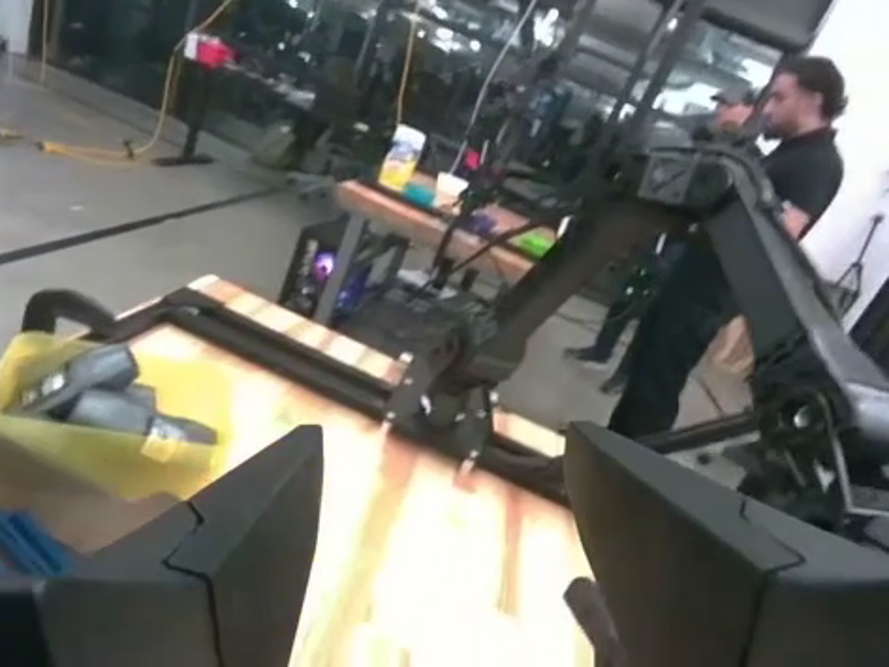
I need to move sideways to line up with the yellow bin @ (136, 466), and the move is 21.6 centimetres to the left.
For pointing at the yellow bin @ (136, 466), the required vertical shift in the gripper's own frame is down.
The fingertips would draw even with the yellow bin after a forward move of 31.4 centimetres.
